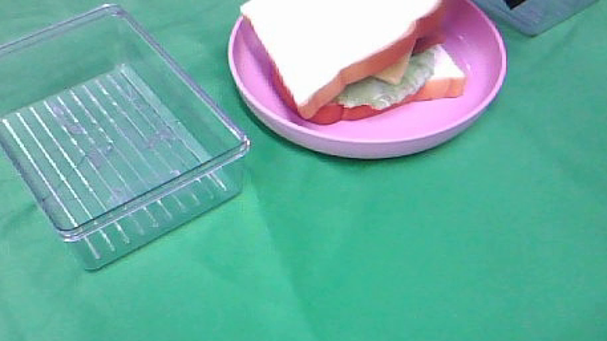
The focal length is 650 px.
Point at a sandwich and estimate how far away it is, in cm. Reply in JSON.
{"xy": [353, 49], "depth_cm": 45.9}
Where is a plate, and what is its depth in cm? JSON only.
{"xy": [416, 126], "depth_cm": 49.0}
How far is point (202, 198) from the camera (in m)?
0.438
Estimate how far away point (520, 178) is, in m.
0.465
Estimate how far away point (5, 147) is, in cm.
42.6
